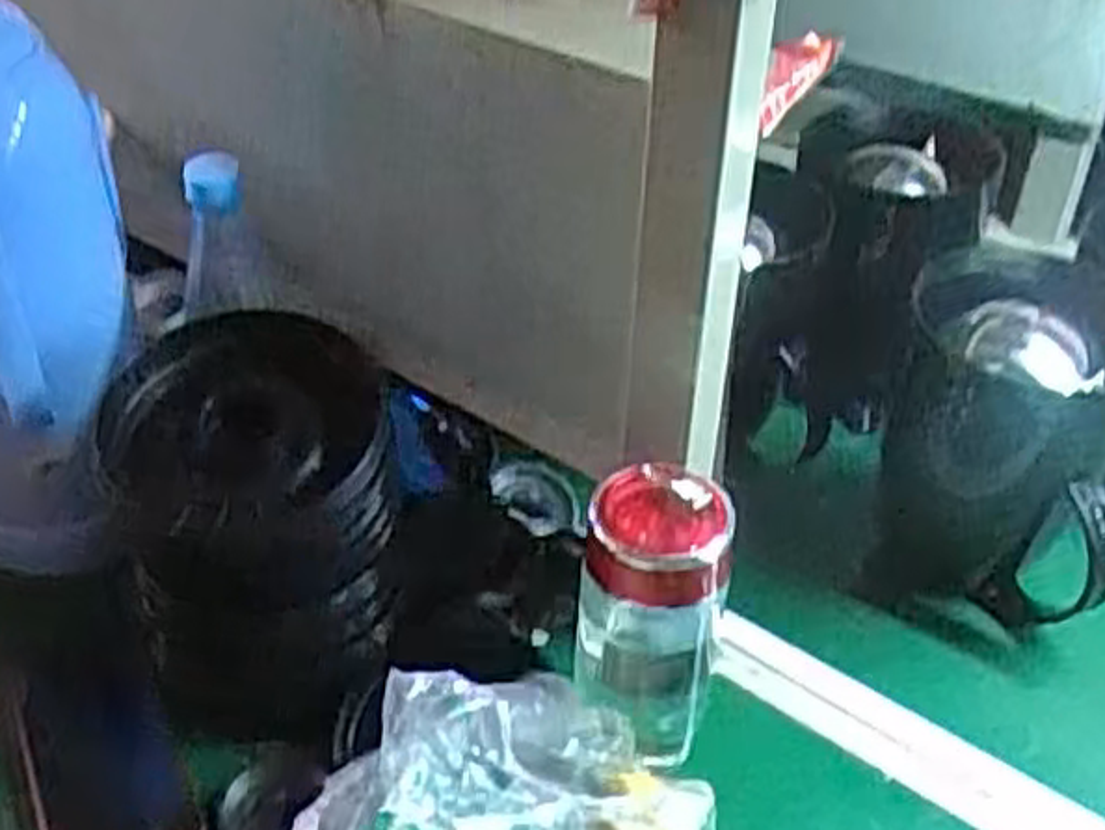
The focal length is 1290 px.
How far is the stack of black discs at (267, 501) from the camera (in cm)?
67.5
